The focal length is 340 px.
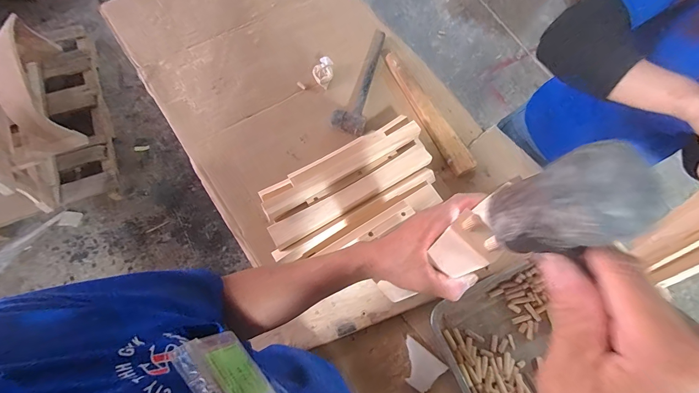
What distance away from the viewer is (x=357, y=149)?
71.2 centimetres

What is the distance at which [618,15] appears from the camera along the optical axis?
522 mm

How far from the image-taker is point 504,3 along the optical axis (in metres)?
2.139

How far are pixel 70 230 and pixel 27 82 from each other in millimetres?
647

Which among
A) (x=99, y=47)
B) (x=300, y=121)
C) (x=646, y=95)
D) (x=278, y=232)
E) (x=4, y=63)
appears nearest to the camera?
(x=646, y=95)

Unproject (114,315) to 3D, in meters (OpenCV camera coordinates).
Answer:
(-0.178, 0.091, 0.257)

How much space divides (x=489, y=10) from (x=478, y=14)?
0.079 meters

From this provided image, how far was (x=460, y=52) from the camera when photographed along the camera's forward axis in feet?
6.408

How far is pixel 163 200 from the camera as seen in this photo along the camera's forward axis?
4.993ft

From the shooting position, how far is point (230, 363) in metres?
0.282

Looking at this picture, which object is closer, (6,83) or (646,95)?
(646,95)

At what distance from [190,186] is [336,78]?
999 millimetres

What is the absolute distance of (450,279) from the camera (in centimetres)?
35.8

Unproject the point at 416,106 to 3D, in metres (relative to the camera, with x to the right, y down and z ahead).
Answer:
(0.165, -0.221, 0.829)

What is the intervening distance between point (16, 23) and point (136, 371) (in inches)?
66.08

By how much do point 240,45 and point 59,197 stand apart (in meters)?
1.085

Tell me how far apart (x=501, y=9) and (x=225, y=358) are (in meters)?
2.511

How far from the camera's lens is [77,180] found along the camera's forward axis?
4.702 feet

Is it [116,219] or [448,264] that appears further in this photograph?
[116,219]

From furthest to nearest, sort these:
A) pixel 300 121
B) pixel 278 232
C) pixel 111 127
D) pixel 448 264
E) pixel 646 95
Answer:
pixel 111 127 > pixel 300 121 > pixel 278 232 > pixel 646 95 > pixel 448 264

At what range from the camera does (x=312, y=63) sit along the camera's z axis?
2.883ft

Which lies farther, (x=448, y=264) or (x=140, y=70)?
(x=140, y=70)

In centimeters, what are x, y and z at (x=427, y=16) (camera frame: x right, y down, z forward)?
(47.4, -109.5, 205.9)
